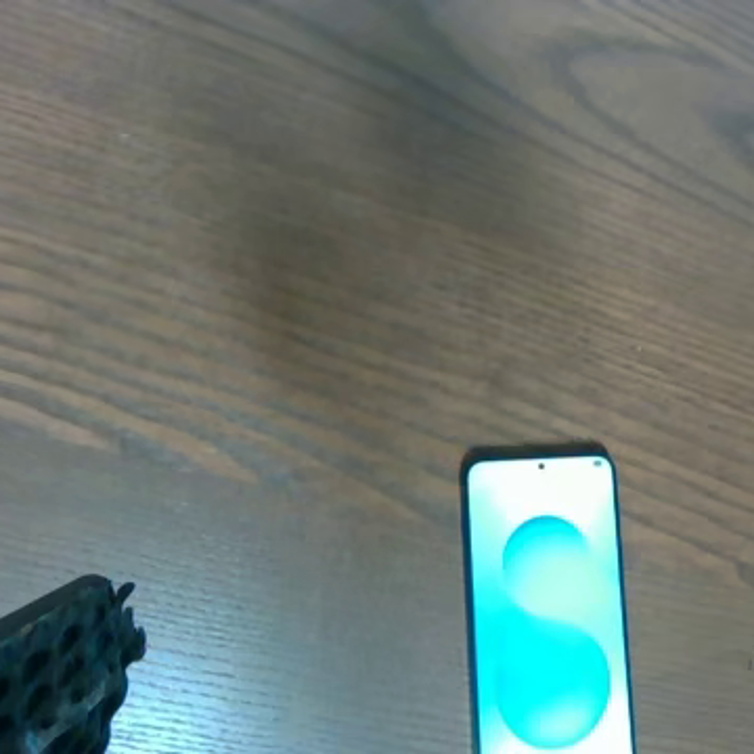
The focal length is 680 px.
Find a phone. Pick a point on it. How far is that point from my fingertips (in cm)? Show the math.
Where the fingertips would meet: at (438, 618), depth ~ 9.5 cm
Phone: at (549, 656), depth ~ 30.4 cm
Forward = object depth - fingertip depth = 30.4 - 9.5 = 20.9 cm
Right of the fingertips ~ 4.8 cm
Down from the fingertips ~ 9.1 cm
Straight-line distance = sqrt(forward**2 + right**2 + down**2) = sqrt(20.9**2 + 4.8**2 + 9.1**2) = 23.3 cm
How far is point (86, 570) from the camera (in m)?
0.273
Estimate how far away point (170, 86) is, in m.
0.311
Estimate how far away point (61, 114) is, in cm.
29.7
